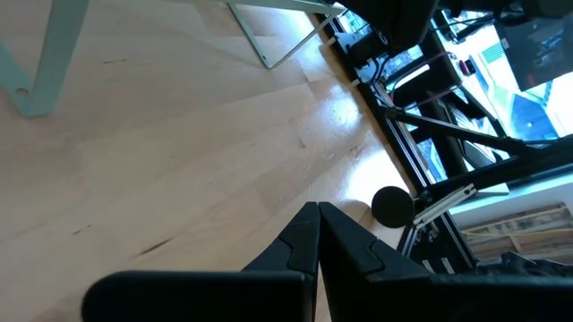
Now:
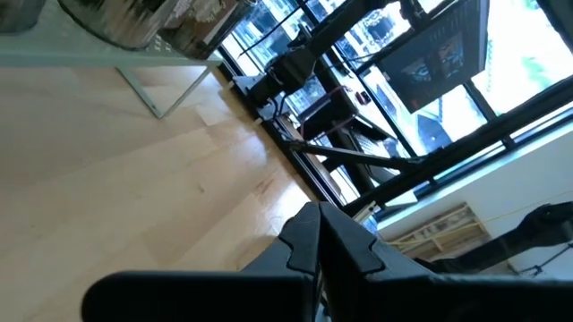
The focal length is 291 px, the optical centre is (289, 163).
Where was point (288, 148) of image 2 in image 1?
[383, 114]
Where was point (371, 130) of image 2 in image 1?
[467, 106]
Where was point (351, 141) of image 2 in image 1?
[446, 116]
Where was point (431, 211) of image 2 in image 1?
[515, 205]
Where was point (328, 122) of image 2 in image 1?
[422, 92]
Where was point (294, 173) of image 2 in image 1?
[385, 141]
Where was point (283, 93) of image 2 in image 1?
[385, 55]
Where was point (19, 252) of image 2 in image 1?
[163, 178]
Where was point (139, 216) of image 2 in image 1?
[251, 163]
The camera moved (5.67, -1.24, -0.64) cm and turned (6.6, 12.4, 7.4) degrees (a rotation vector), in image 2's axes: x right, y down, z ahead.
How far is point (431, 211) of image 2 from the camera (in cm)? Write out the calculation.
Match in image 1: (515, 205)
Lens distortion: small
Without the rotation = (515, 205) rotated by (-6.6, -12.4, -7.4) degrees = (435, 210)
Shift in x = 435 − 431 = 4 px, too small to triangulate
Depth by eye ≈ 326.5 cm
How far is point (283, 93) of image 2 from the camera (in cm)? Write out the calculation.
Match in image 1: (385, 55)
Lens distortion: small
Without the rotation = (385, 55) rotated by (-6.6, -12.4, -7.4) degrees = (306, 89)
Shift in x = 306 − 283 = 23 px
Pixels from centre = 306 − 289 = 17 px
Depth = (focal length × move right − pixels from centre × move ahead) ÷ shift = (291 × 5.67 − 17 × (-0.64)) ÷ 23 = (1649.97 − (-10.88)) ÷ 23 = 1660.85 ÷ 23 = 72.2 cm
